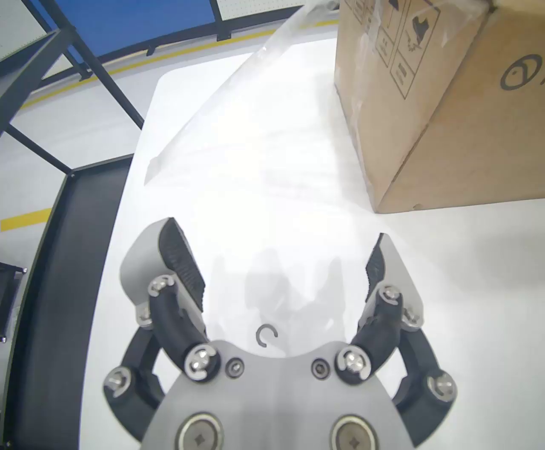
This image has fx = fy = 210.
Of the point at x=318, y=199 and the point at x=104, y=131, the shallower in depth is the point at x=318, y=199.
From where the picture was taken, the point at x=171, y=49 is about 6.0 ft away.
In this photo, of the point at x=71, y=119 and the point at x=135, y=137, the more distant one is the point at x=71, y=119.
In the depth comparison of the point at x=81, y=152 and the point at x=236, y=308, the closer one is the point at x=236, y=308.
